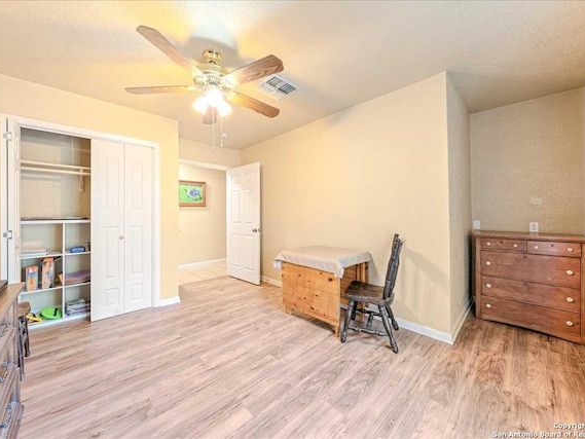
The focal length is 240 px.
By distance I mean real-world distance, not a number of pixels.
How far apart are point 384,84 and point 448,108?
0.66 m

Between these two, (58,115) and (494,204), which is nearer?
(58,115)

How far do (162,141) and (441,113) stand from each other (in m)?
3.27

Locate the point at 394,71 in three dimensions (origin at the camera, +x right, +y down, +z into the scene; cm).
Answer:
(93, -137, 231)

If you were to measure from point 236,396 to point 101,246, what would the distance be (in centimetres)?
234

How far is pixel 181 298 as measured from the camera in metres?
3.50

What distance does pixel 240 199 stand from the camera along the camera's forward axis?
4.52 metres

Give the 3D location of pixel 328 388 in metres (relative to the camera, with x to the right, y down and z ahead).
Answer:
(0.25, 1.19, 1.74)

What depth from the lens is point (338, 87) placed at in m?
2.58

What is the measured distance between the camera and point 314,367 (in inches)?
77.7

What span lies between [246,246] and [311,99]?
265 cm

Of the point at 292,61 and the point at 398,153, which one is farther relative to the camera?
the point at 398,153

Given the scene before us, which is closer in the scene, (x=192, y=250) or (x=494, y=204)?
(x=494, y=204)

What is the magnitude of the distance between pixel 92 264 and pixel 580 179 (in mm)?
5428

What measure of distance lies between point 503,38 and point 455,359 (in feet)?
8.28

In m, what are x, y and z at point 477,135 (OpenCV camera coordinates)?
(2.39, -1.10, 3.30)

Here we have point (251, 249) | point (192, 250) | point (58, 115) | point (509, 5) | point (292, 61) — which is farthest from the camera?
point (192, 250)

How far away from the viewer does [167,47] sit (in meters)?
1.45

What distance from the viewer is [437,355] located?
84.9 inches

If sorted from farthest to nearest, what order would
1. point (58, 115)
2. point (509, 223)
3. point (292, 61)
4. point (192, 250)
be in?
point (192, 250)
point (509, 223)
point (58, 115)
point (292, 61)

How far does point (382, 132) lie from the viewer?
281 cm

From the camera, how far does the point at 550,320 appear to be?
243 cm

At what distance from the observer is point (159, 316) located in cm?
288
